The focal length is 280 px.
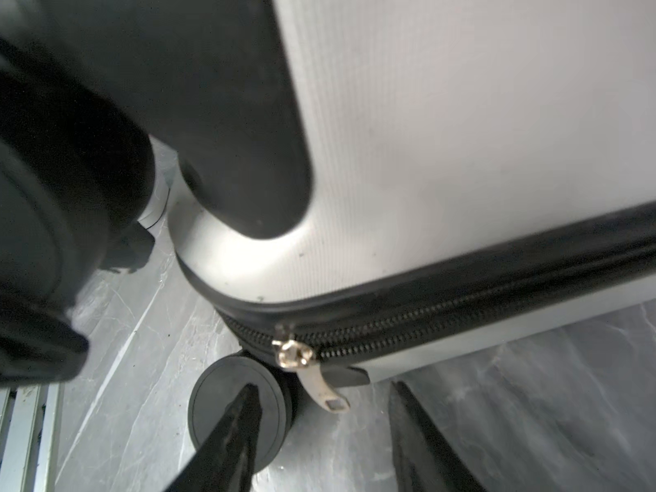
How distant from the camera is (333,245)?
0.067 m

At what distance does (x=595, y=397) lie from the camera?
0.162 m

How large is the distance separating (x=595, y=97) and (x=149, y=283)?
33.7 cm

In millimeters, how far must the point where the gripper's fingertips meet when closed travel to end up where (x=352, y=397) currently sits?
102

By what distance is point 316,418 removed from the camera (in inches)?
7.19

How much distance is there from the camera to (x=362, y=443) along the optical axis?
0.170 meters

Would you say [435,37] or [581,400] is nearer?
[435,37]

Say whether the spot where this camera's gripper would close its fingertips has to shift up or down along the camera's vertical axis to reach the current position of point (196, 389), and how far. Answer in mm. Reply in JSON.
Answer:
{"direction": "down", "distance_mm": 32}

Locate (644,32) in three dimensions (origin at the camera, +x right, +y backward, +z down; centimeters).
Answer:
(5.7, -5.0, -3.6)

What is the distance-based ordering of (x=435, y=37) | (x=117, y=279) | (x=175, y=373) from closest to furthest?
(x=435, y=37) → (x=175, y=373) → (x=117, y=279)

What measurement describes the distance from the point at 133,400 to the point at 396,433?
0.236m

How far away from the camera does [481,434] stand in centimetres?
16.2

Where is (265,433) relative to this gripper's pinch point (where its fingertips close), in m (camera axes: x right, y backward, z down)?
(-0.031, -0.057, 0.048)

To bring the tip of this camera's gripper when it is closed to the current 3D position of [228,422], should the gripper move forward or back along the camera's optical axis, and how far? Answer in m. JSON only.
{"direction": "back", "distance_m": 0.023}

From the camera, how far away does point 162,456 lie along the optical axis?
19.0 cm

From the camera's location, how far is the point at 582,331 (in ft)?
0.593

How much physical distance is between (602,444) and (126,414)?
1.006 feet

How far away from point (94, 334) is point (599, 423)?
38.8 centimetres

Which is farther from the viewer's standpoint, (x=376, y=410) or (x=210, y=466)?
(x=376, y=410)

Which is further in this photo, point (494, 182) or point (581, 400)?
point (581, 400)

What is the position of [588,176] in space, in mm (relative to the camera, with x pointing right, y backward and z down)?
(59, -63, -15)

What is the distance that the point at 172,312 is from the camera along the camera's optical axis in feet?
0.842

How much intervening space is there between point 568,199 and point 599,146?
1.2 centimetres

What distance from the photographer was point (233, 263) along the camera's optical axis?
0.079 meters

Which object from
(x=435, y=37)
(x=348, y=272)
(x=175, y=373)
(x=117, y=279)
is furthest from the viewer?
(x=117, y=279)

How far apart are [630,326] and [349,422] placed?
0.605 feet

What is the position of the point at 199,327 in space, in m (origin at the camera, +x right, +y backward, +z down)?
(-0.113, -0.241, 0.067)
